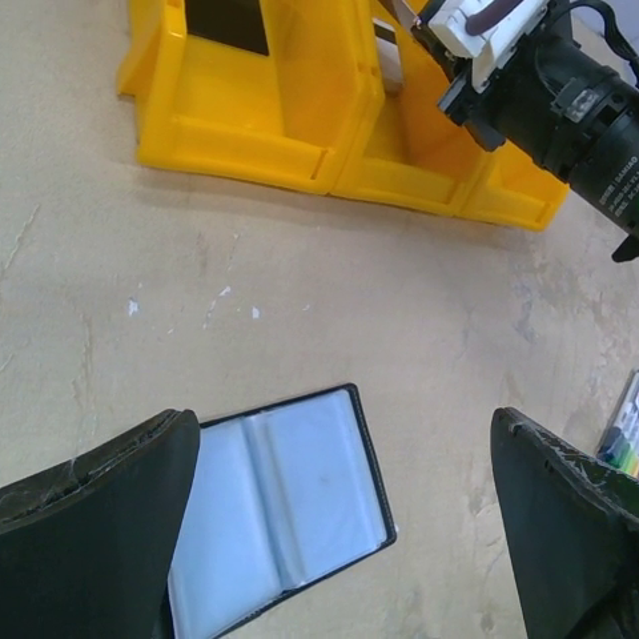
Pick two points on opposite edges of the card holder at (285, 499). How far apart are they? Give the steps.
Physical span ≈ 9.9 cm
Opposite edges: (238, 415), (288, 595)
Span in the image = √((288 - 238)² + (595 - 415)²) = 187 px
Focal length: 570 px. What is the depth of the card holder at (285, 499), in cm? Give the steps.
Distance = focal length · physical span / span in the image = 570 · 9.9 / 187 = 30.2 cm
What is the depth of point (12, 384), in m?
0.251
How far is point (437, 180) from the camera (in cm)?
40.5
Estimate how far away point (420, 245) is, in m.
0.446
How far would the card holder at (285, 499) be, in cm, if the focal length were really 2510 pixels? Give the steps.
Distance = focal length · physical span / span in the image = 2510 · 9.9 / 187 = 132.9 cm
